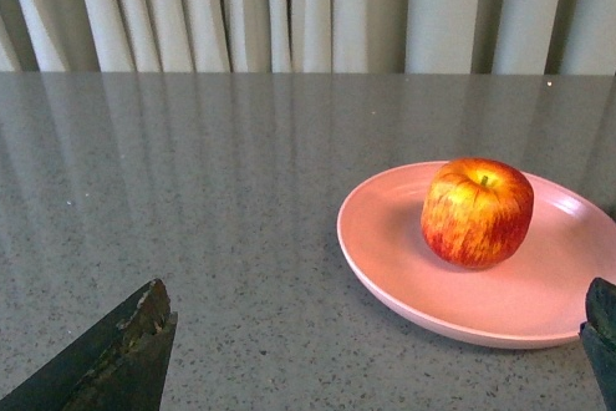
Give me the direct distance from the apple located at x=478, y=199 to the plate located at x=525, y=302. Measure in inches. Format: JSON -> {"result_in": 2.8}
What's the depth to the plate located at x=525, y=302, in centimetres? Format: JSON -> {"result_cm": 30.8}
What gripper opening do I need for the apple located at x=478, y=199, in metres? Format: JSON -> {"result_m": 0.066}
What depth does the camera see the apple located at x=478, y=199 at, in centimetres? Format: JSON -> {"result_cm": 30.0}
